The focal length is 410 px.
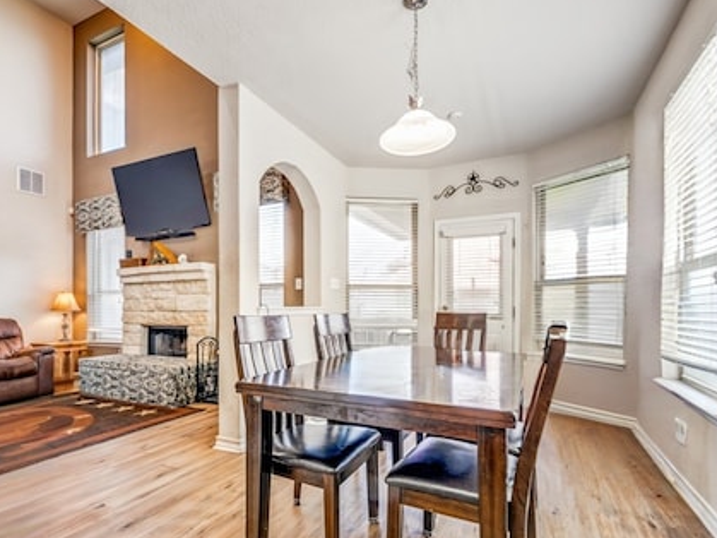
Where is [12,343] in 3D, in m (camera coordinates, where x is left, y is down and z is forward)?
(4.12, 0.90, 4.69)

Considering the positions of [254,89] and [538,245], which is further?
[538,245]

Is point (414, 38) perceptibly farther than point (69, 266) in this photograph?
No

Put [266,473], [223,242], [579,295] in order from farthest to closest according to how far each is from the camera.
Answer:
[579,295] > [223,242] > [266,473]

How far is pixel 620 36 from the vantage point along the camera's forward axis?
8.82 ft

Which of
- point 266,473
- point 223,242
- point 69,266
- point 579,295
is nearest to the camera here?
point 266,473

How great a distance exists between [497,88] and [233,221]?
7.31 ft

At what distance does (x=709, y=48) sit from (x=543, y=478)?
249 centimetres

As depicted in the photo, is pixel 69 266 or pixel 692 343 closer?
pixel 692 343

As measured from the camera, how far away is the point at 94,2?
5855 mm

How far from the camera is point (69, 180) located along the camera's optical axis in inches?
234

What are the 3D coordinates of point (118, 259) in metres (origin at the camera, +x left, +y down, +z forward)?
(3.38, -0.10, 5.69)

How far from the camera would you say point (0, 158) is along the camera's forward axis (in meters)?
5.16

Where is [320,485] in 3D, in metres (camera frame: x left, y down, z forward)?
(0.15, 0.85, 1.53)

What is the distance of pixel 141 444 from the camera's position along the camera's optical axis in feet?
9.72

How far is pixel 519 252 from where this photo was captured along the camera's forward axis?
4419mm

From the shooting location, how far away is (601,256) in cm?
383

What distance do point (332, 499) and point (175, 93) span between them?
17.8 ft

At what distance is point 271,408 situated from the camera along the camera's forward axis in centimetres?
153

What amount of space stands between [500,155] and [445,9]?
2.43m

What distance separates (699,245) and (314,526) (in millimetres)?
2535

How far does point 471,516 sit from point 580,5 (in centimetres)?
264

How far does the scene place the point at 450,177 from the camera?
4874 mm
